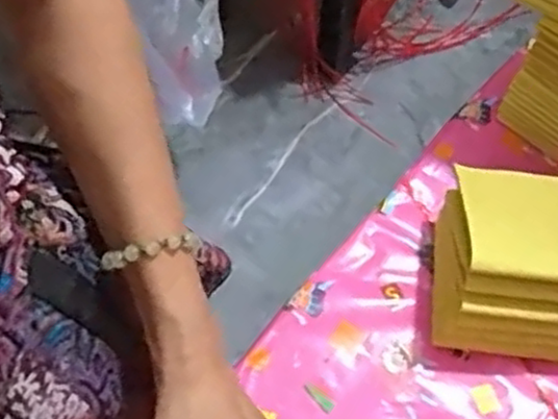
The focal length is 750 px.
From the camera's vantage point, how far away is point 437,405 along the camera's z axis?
1.931 feet

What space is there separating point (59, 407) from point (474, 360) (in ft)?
1.071

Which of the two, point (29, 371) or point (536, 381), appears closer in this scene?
point (29, 371)

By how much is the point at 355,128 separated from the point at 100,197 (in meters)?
1.214

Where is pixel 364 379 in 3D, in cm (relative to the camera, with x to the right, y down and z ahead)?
(6.8, 13.2, 59.4)

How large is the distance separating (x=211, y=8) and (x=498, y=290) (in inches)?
30.81

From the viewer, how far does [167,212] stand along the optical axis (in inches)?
16.08

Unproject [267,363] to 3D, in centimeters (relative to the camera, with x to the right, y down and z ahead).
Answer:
(-0.8, 11.8, 60.0)

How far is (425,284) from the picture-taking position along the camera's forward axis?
2.061ft

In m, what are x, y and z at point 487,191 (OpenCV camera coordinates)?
(0.165, -0.014, 0.577)

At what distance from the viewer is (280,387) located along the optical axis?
23.38 inches

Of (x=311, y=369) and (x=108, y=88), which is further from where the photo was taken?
(x=311, y=369)

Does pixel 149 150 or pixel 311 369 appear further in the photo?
pixel 311 369

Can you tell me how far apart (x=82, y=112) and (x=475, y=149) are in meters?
0.405

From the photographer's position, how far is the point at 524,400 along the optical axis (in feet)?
1.873

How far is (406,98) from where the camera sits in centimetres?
163.2

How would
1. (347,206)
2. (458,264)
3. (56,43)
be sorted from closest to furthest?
(56,43) < (458,264) < (347,206)

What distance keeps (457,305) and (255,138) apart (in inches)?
42.48

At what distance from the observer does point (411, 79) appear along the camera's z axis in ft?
5.412

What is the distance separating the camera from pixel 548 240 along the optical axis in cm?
53.7

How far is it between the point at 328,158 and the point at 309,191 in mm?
90

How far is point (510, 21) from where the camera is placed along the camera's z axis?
1662 mm

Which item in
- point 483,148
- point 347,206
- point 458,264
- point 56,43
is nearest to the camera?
point 56,43
